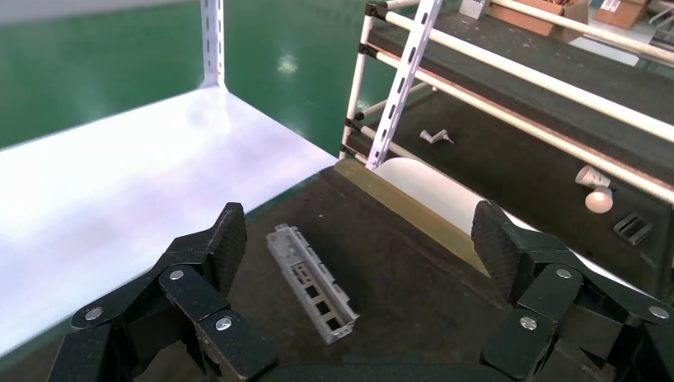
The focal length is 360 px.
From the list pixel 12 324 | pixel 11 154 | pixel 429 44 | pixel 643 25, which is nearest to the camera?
pixel 12 324

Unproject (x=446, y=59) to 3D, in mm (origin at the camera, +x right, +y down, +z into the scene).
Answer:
(293, -349, 953)

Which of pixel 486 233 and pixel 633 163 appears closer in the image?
pixel 486 233

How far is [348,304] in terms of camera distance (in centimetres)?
34.8

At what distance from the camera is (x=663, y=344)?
0.263 ft

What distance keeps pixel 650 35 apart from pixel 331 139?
2488mm

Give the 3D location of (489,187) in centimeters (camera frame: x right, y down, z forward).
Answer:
(50.9, -1.1, 119.6)

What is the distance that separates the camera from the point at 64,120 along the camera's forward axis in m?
0.77

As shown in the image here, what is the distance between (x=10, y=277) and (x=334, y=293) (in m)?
0.45

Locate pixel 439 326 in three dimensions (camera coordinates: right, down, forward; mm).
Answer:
(102, 134, 353)

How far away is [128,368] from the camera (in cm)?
9.3

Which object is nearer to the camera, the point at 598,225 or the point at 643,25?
the point at 598,225

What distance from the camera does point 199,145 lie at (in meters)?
0.70

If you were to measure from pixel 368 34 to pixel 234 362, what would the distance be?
107.9cm

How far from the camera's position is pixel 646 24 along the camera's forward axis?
2.43m

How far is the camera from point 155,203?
59.3cm

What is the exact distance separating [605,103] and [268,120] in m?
0.73

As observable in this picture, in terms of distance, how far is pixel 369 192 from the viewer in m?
0.46

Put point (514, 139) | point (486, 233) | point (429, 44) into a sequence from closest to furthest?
point (486, 233)
point (429, 44)
point (514, 139)

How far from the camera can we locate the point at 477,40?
1.16m

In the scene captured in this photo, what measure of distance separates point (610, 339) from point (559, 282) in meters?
0.02

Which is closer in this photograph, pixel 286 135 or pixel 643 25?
pixel 286 135

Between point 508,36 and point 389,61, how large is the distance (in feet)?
1.78
